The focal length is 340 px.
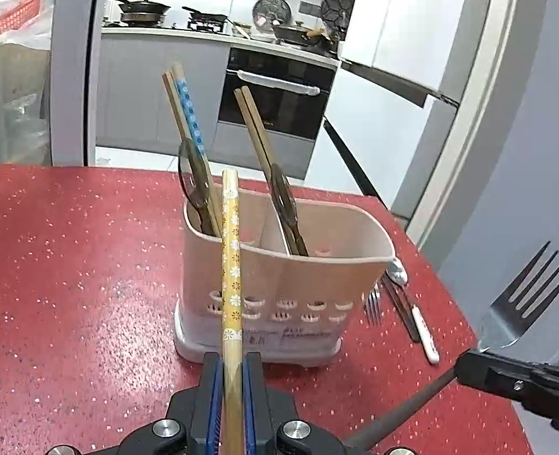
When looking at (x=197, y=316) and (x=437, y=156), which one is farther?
(x=437, y=156)

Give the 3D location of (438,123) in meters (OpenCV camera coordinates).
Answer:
(0.325, -0.219, 0.618)

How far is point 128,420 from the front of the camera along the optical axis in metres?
0.209

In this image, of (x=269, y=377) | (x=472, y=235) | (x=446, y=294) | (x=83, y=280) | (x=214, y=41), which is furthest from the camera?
(x=214, y=41)

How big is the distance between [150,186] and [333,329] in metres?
0.380

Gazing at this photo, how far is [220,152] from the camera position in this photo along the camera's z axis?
204.8 cm

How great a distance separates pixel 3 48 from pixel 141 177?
0.454 metres

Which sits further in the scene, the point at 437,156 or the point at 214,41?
the point at 214,41

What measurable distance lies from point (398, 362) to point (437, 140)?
48.6cm

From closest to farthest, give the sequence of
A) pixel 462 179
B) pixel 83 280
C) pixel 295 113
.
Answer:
pixel 83 280, pixel 462 179, pixel 295 113

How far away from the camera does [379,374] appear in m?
0.315

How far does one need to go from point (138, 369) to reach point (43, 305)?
125 mm

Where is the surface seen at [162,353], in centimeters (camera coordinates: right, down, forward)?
(-10.3, 11.0, 27.1)

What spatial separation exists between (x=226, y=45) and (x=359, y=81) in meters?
0.980

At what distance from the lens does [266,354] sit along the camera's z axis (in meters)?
0.278

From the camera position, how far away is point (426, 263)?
0.528 metres

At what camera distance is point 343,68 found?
4.250 ft

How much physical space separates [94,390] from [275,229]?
19.8cm

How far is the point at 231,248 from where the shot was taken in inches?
5.65

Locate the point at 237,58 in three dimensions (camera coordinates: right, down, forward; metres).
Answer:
(-0.203, -0.965, 1.747)

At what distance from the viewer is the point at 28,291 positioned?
0.911ft

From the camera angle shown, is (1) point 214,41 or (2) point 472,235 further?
(1) point 214,41

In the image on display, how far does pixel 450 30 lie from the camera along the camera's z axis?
1.744 ft
